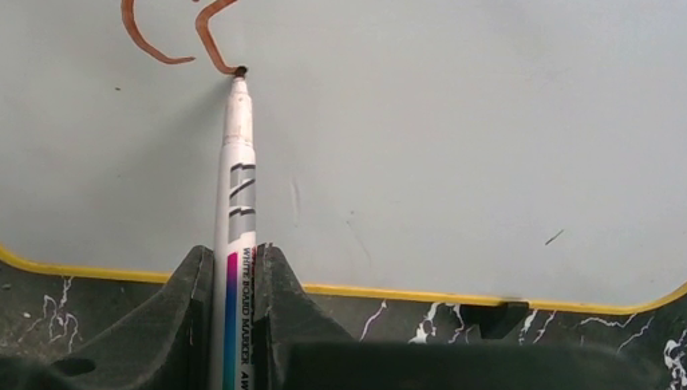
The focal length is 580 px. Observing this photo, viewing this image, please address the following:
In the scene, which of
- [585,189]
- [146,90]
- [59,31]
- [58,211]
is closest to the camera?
[59,31]

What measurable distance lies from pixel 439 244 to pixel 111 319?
15.7 cm

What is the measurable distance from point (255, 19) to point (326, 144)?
0.188 ft

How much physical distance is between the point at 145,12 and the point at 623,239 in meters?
0.23

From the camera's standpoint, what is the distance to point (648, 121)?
229mm

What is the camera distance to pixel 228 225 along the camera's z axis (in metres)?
0.14

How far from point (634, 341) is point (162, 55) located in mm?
342

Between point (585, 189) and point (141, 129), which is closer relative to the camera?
point (141, 129)

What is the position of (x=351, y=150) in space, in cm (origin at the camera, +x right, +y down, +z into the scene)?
(0.2, -1.6, 21.5)

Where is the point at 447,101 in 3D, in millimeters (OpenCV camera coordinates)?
(35, -32, 205)

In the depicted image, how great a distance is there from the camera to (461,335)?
33.6 cm

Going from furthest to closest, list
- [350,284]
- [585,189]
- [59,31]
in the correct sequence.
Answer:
[350,284] > [585,189] > [59,31]

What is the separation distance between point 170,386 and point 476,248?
0.22 meters

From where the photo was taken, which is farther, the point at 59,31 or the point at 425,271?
the point at 425,271

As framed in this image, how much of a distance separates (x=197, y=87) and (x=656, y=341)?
1.124ft

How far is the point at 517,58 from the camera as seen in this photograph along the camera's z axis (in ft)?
0.64

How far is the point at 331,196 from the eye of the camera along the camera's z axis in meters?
0.23

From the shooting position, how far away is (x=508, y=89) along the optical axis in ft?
0.68

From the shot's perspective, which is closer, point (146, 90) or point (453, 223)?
point (146, 90)

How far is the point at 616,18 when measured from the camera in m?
0.19

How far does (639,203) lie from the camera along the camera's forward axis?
26.7cm

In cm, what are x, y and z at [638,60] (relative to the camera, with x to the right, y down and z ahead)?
(9.7, -4.5, 20.6)

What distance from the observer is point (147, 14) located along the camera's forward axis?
0.522 ft
